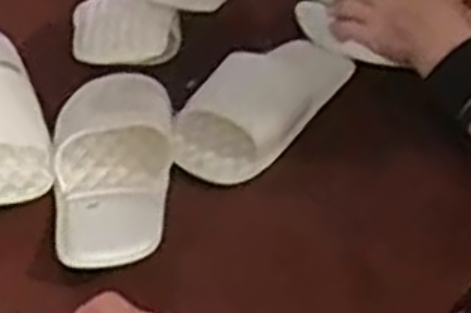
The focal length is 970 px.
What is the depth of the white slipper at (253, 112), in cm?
85.8
